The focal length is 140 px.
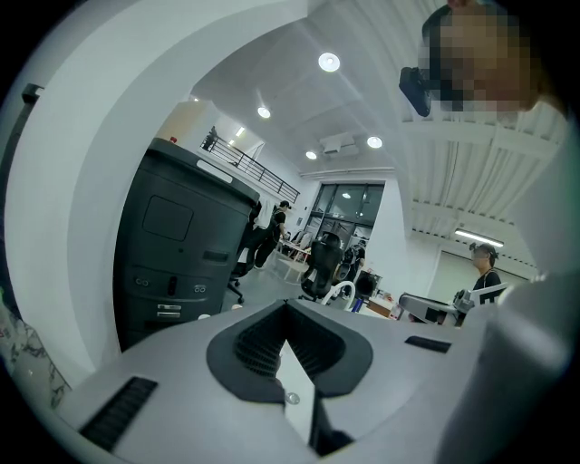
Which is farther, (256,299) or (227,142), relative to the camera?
(227,142)

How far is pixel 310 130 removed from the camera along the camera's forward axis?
465.2 centimetres

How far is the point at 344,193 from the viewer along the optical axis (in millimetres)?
5895

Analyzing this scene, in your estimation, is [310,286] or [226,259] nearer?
[226,259]

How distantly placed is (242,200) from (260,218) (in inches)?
24.21

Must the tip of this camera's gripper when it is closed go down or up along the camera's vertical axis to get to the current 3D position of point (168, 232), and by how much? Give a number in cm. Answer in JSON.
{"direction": "up", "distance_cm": 5.1}

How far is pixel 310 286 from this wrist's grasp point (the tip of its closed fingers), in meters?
1.710

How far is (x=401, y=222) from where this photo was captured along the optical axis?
378.9 cm

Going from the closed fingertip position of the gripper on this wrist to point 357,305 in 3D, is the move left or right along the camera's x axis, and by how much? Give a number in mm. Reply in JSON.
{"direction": "right", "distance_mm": 560}

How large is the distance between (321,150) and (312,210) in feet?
9.450

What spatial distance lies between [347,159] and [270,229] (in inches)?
219.80

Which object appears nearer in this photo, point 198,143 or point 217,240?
point 217,240

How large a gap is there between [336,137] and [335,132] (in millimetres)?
174

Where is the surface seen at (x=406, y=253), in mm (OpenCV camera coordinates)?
(3748, 693, 3544)

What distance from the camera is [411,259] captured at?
3392 mm

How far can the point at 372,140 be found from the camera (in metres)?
3.574

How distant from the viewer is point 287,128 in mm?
4896

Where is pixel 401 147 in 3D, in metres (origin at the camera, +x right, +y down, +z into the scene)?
(1.341, -1.017, 1.203)

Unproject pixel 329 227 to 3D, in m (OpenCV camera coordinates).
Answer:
(1.823, -0.172, 6.045)

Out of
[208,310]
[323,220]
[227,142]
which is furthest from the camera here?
[323,220]

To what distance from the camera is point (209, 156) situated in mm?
4468

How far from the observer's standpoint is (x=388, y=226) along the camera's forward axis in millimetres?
4086

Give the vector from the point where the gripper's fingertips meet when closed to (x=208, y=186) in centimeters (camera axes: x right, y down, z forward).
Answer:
(-29.7, -21.8, 32.6)

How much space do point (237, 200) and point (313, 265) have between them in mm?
1458

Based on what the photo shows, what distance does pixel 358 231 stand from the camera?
5.145 meters

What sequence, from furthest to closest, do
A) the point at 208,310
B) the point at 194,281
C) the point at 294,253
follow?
the point at 294,253
the point at 208,310
the point at 194,281

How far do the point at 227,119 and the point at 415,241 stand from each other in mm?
8318
